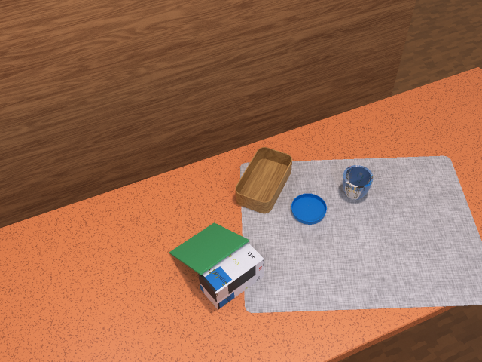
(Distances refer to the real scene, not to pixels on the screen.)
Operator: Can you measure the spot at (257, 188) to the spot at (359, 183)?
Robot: 21.0 cm
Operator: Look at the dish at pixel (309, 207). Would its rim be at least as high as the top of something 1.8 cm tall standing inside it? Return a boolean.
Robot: false
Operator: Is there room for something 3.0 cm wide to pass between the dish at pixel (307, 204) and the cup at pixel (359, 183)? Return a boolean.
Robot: true
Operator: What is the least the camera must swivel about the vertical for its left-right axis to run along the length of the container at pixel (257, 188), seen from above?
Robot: 65 degrees
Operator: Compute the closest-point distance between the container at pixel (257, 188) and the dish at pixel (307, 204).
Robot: 3.4 cm
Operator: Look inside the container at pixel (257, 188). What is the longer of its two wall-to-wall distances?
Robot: 13.5 cm
